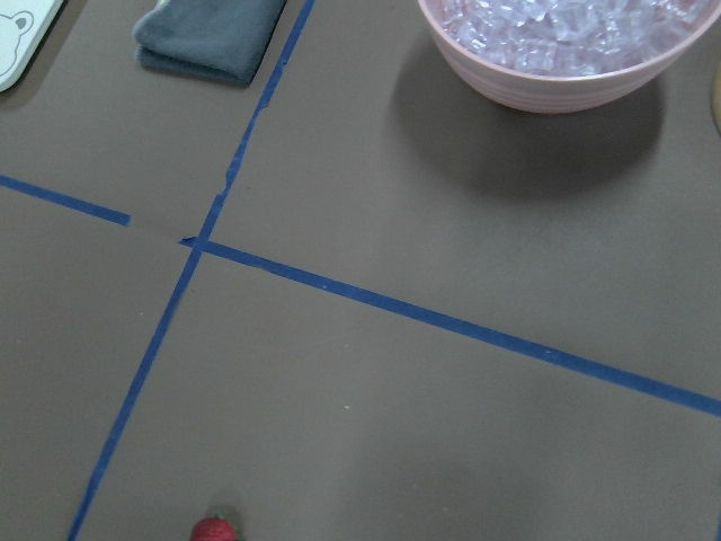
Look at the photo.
From the look of it, pixel (385, 390) is 36.5 centimetres from the camera.
Pixel (336, 168) has a depth from the camera of 42.1 centimetres.
Seen from the camera, pixel (214, 308) lies at a depth of 40.5 centimetres.
Given pixel (674, 482) and pixel (196, 476), the farther one from the lens is pixel (196, 476).
Along the camera's viewing axis, pixel (376, 469) is 35.1 centimetres out.
